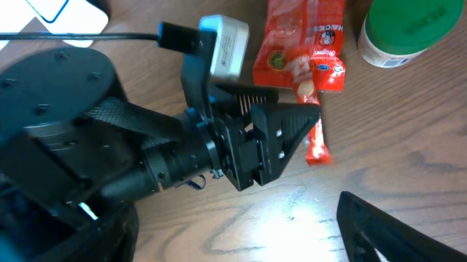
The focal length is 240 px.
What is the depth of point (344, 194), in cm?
9.1
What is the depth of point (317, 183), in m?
0.309
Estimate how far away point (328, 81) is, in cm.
27.4
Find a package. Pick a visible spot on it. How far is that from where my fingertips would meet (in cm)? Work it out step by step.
Where the fingertips would meet: pixel (230, 216), depth ~ 9.5 cm
Package: pixel (299, 64), depth ~ 28.2 cm
Ahead = object depth - fingertip depth = 28.2 - 9.5 = 18.7 cm
Right of the fingertips ~ 8.2 cm
Down from the fingertips ~ -11.3 cm
Total distance = sqrt(ahead**2 + right**2 + down**2) = sqrt(18.7**2 + 8.2**2 + (-11.3)**2) = 23.3 cm
